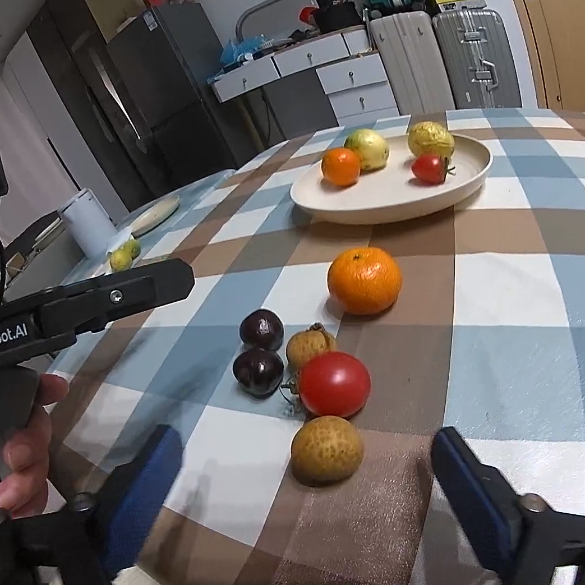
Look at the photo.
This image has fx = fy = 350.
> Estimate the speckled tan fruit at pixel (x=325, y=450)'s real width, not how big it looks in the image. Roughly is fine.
3 centimetres
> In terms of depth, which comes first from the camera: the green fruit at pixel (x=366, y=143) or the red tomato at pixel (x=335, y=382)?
the red tomato
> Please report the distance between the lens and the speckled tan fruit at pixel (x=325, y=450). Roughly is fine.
13 centimetres
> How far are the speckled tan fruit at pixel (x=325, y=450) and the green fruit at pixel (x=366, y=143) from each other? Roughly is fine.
32 centimetres
